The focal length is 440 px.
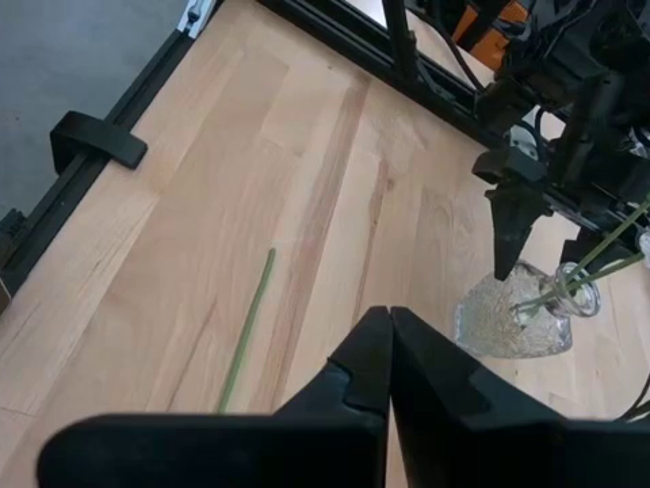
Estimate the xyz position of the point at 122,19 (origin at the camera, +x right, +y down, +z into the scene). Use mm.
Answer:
(-628, -698, 1398)

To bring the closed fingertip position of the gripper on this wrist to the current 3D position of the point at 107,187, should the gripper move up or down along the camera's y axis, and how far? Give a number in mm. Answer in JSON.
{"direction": "up", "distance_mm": 60}

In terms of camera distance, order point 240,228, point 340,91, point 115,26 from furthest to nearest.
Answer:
point 115,26 > point 340,91 > point 240,228

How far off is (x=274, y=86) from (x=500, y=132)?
12.13 inches

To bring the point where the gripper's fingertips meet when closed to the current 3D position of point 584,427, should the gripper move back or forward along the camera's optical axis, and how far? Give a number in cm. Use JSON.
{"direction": "back", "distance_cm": 7.5}

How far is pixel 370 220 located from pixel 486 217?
0.17m

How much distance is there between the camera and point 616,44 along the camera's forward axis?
35.6 cm

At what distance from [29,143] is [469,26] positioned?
1.61 meters

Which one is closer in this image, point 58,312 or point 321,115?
point 58,312

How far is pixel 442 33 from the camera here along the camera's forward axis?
63.9cm

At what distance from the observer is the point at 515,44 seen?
1.650ft

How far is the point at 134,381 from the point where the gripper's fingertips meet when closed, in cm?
23.5

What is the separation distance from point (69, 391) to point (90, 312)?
4.9 cm

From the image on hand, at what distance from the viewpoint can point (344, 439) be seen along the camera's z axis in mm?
34

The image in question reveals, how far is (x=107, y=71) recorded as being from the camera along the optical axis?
1.30 m

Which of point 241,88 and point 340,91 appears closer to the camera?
point 241,88

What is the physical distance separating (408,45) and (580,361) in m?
0.42

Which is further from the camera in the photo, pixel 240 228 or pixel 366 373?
pixel 240 228

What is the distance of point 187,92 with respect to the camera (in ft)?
1.31

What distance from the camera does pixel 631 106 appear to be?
33.6cm

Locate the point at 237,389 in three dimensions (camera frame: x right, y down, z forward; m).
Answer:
(-0.061, 0.102, 0.310)

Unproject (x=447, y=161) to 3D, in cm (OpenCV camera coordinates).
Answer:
(15.0, -10.0, 52.7)

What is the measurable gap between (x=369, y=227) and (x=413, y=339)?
1.141ft

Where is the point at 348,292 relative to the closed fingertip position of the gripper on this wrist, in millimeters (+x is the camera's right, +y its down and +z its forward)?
(4, 23, 278)

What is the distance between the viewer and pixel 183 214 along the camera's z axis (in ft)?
1.15

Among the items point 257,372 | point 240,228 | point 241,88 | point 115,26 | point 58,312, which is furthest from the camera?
point 115,26

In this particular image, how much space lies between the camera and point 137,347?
0.29m
